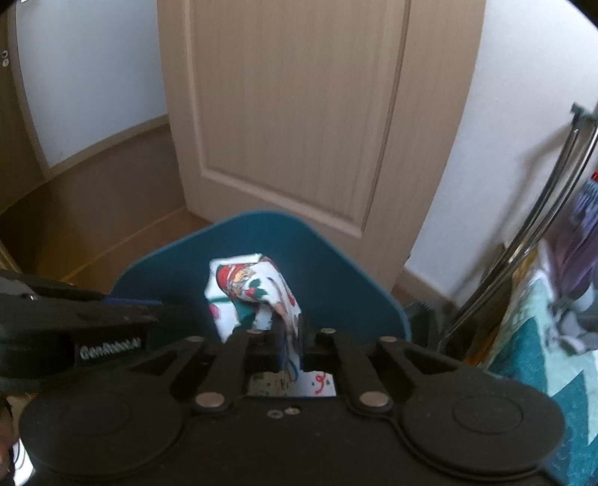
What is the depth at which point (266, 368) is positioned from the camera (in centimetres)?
9.5

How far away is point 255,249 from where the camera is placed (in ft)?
1.041

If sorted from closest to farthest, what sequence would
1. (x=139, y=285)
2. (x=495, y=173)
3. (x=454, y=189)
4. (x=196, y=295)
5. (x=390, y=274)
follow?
(x=139, y=285) < (x=196, y=295) < (x=495, y=173) < (x=454, y=189) < (x=390, y=274)

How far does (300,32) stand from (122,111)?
1619mm

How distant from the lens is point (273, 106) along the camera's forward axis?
548mm

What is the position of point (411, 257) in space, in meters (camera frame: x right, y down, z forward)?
(0.305, 0.001, 0.696)

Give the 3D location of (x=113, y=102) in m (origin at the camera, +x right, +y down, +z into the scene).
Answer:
(-1.192, -1.002, 1.301)

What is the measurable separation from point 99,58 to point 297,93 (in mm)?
1601

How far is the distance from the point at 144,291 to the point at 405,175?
47.0 cm

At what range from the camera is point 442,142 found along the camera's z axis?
1.315 feet

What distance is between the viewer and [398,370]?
71 mm

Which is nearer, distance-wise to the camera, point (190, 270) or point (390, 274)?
point (190, 270)

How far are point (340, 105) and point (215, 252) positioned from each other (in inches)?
14.71

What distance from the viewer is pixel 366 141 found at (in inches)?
19.19

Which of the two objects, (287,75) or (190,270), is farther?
(287,75)

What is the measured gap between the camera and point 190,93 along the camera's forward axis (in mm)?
632

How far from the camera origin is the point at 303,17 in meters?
0.374

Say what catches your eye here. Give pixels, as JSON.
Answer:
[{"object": "teal patterned quilt", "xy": [542, 337]}]
